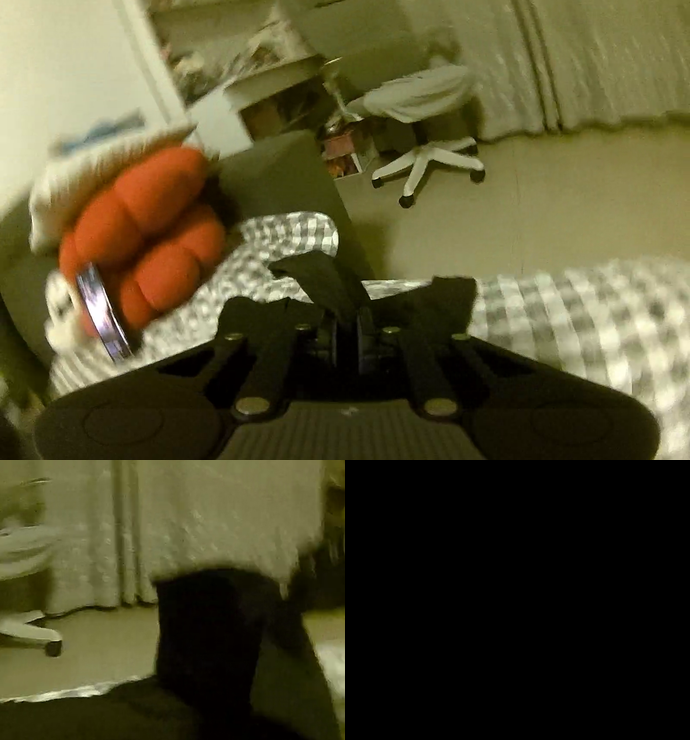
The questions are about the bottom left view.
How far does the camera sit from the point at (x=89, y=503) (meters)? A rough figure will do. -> 1.67 m
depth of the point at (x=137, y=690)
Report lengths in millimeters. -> 308 mm
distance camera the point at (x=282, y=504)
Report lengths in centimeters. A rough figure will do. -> 197 cm
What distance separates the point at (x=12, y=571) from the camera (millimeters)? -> 1123 mm
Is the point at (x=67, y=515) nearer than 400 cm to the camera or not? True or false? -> true
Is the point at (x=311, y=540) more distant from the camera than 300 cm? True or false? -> false
